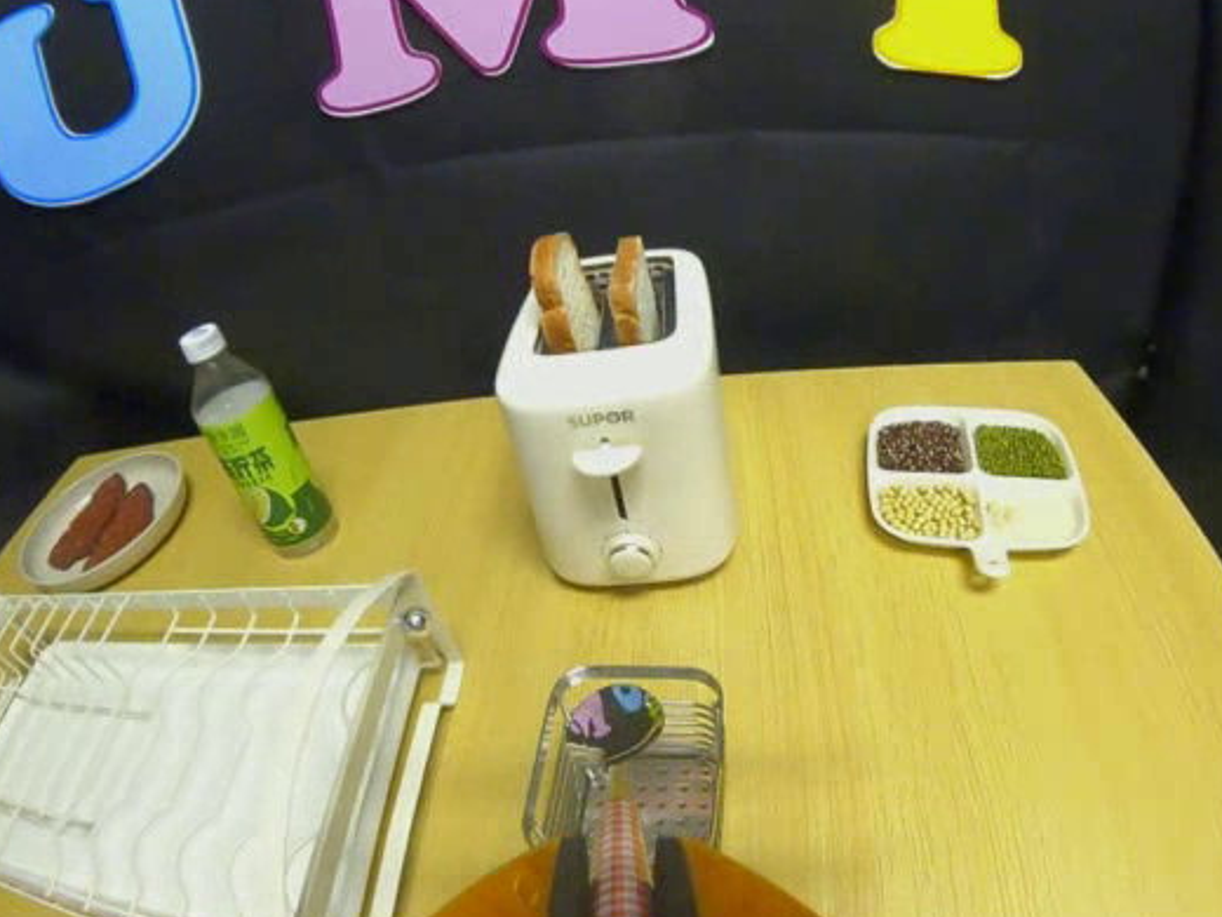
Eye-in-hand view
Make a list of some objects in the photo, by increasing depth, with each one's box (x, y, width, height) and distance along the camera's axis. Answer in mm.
1. white toaster: [496, 249, 240, 336], 376 mm
2. bread slice: [609, 235, 56, 111], 403 mm
3. bread slice: [529, 233, 75, 120], 416 mm
4. white divided plate: [862, 404, 228, 174], 432 mm
5. green plastic bottle: [179, 322, 157, 235], 448 mm

